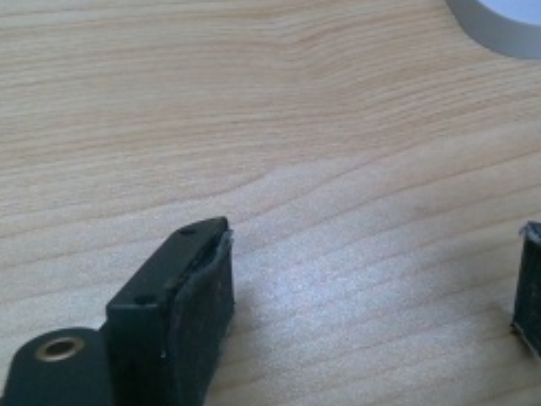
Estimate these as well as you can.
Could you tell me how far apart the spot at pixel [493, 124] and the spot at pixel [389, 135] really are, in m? 0.030 metres
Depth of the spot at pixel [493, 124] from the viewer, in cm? 13.0 centimetres
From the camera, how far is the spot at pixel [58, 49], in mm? 162 millimetres
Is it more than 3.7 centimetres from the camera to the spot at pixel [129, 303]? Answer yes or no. Yes
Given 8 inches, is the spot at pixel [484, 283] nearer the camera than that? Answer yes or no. Yes
